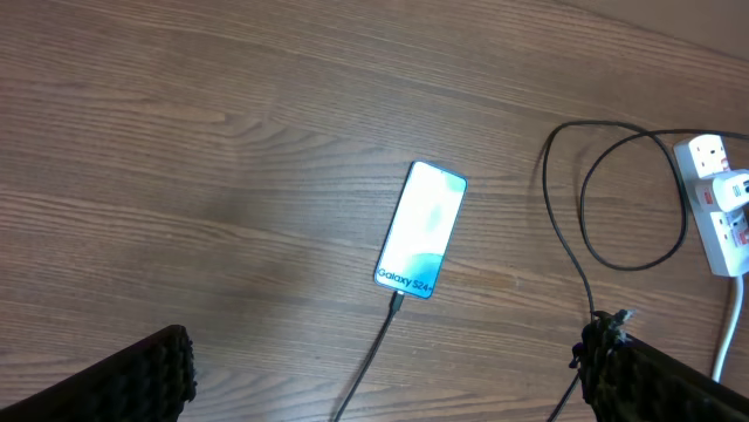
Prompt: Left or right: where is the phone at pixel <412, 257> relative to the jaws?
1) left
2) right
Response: 2)

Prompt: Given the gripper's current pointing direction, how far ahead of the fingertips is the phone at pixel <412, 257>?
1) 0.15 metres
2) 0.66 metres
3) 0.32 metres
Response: 3)

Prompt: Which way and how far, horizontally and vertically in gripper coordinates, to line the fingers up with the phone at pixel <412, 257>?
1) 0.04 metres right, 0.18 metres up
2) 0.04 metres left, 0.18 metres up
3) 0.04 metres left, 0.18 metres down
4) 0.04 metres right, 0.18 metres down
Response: 4)

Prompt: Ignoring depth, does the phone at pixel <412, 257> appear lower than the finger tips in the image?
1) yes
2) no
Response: 2)

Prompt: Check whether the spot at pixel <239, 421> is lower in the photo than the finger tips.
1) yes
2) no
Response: 1)

